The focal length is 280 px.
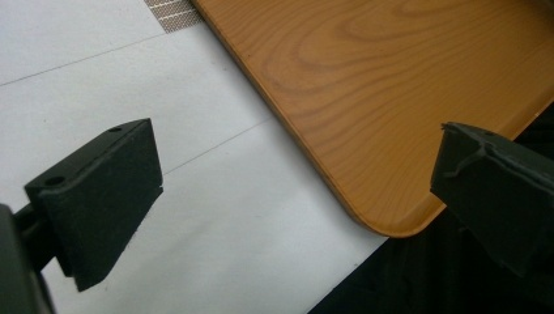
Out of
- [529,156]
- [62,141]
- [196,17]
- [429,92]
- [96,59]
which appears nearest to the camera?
[529,156]

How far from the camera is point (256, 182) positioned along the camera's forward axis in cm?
17.2

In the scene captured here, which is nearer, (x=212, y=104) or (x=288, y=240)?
(x=288, y=240)

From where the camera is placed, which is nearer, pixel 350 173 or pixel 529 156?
pixel 529 156

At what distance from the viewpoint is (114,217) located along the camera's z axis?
2.72 inches

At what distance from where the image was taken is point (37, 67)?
166 mm

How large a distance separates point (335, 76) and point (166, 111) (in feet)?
0.403

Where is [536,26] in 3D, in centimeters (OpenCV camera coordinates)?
(27.7, -13.9, 30.2)

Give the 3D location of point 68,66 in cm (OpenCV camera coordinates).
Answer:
(-12.7, -5.5, 17.1)

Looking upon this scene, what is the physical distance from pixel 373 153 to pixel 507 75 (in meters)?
0.179

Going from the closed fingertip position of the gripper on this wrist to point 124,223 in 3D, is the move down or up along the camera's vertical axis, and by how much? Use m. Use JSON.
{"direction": "down", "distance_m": 0.022}

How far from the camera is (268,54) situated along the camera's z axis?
0.680 ft

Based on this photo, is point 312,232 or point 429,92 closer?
point 312,232

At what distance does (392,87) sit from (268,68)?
10.0 centimetres

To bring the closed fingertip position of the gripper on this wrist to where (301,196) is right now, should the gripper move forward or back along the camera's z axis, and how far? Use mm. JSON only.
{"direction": "forward", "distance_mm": 67}

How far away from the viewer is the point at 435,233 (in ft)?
0.626

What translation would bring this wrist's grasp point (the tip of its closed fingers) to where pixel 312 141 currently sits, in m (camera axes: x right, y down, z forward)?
(0.019, -0.005, 0.081)

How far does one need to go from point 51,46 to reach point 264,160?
5.85 inches

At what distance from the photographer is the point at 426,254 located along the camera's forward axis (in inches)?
7.25

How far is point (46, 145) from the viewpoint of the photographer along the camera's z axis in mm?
151

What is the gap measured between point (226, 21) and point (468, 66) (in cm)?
21.5

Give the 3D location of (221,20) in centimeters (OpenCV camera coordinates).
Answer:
(-4.1, -10.1, 20.9)

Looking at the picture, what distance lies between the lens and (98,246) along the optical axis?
64mm

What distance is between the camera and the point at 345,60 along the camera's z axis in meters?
0.222

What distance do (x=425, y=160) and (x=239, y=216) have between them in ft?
0.455

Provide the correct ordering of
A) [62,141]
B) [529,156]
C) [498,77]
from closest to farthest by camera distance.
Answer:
[529,156] < [62,141] < [498,77]

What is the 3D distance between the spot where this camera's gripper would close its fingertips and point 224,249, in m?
0.078
